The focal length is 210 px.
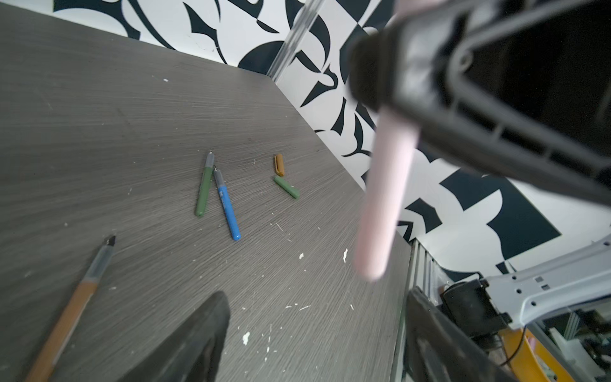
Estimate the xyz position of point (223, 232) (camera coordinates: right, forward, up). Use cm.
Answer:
(-11.9, 28.9, -6.2)

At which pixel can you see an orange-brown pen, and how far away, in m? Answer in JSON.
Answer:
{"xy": [78, 305], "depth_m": 0.165}

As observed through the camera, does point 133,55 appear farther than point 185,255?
Yes

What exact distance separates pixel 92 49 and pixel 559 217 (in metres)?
1.02

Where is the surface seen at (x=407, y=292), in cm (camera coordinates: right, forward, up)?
(21.9, 48.5, -23.1)

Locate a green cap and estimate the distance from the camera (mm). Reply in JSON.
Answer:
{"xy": [286, 187], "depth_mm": 429}

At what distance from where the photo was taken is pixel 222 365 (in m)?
0.20

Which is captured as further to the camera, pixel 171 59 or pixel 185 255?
pixel 171 59

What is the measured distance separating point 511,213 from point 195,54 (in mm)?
921

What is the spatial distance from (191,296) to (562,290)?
473 millimetres

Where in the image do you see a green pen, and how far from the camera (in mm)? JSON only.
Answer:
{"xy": [205, 189], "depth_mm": 303}

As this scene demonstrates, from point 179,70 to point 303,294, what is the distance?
0.48 meters

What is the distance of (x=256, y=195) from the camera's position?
371 mm

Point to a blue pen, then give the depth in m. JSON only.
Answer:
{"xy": [228, 211], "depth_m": 0.303}

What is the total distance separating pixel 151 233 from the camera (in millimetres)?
233

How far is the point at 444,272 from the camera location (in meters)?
0.68

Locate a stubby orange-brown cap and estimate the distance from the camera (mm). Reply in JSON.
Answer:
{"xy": [279, 164], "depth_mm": 460}

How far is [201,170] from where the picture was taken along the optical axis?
1.081 ft

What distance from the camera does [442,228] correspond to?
2.148 feet

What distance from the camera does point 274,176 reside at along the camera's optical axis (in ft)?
1.44

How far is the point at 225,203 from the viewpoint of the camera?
1.011ft
